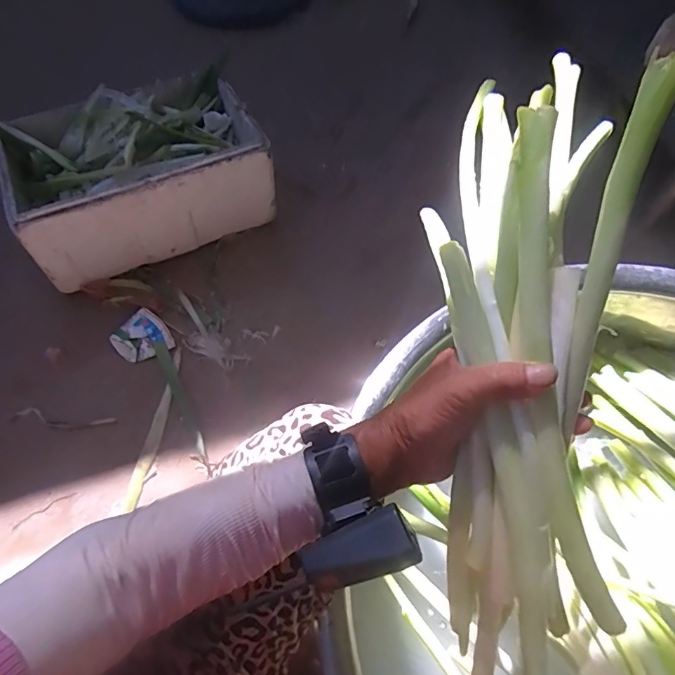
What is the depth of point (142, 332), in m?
0.85
